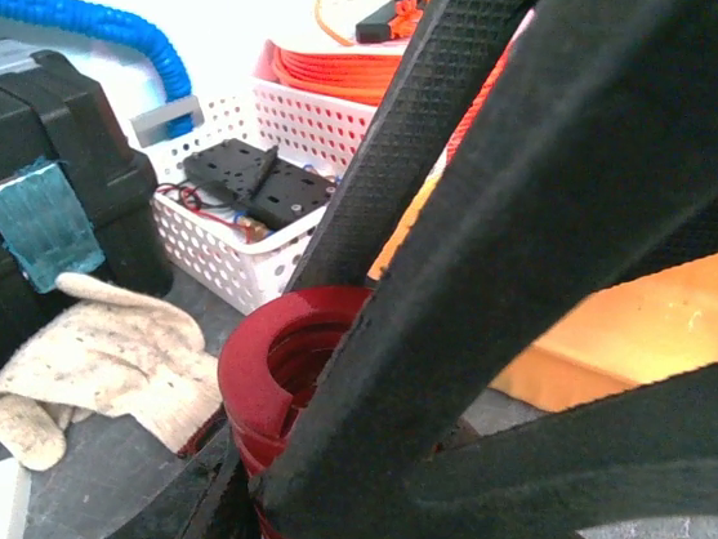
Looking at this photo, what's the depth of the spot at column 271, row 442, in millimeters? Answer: 65 mm
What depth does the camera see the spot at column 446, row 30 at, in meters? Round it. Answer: 0.07 m
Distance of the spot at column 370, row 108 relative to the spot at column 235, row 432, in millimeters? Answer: 415 mm
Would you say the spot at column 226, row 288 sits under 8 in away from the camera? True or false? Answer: false
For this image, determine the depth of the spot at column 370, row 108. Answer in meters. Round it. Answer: 0.45 m
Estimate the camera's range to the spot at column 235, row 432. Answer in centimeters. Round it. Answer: 7 cm
